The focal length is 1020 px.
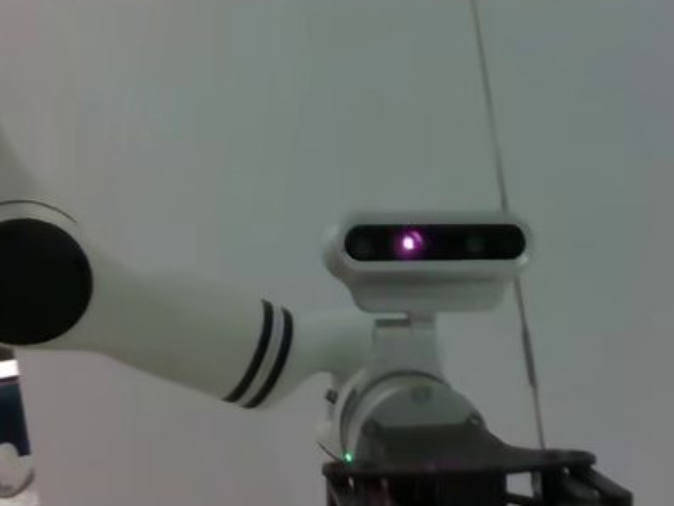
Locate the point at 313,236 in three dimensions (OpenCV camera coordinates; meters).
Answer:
(-0.019, -0.013, 0.816)

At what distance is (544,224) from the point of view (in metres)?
0.812

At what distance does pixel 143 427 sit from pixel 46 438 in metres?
0.072

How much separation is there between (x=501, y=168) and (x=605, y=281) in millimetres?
123

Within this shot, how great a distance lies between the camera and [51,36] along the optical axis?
806 millimetres

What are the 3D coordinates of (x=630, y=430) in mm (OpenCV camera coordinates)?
(237, 143, 824)

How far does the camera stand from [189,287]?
21.02 inches

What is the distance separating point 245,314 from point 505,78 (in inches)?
14.17

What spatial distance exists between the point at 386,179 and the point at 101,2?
0.847ft

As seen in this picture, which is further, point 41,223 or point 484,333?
point 484,333

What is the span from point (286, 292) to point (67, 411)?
188 mm

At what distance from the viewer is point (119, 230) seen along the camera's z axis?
2.672 feet

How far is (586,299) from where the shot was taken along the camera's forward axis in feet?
2.678

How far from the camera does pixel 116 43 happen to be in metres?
0.806

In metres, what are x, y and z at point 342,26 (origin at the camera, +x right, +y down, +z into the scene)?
(0.004, -0.179, 0.804)

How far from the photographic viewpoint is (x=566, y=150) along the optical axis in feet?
2.649

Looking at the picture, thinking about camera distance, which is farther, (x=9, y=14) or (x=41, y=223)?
(x=9, y=14)

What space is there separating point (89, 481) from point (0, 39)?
345 mm

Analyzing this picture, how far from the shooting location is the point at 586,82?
31.61 inches

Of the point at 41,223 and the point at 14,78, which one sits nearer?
the point at 41,223

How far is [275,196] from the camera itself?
2.668 ft
